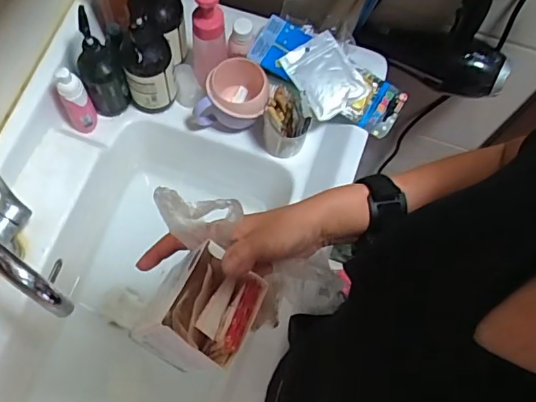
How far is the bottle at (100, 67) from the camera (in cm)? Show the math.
Edge pixels: (78, 6), (120, 114)
True span ≈ 16.8 cm
Apparent span = √((120 − 78)² + (114 − 6)²) = 116 px
Focal length ≈ 500 px
Distance from the camera = focal length × true span / apparent span = 500 × 16.8 / 116 = 72.4 cm
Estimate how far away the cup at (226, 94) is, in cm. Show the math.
Edge pixels: (196, 104), (266, 104)
True span ≈ 10.7 cm
Apparent span = 266 − 196 = 70 px
Distance from the camera = focal length × true span / apparent span = 500 × 10.7 / 70 = 76.4 cm
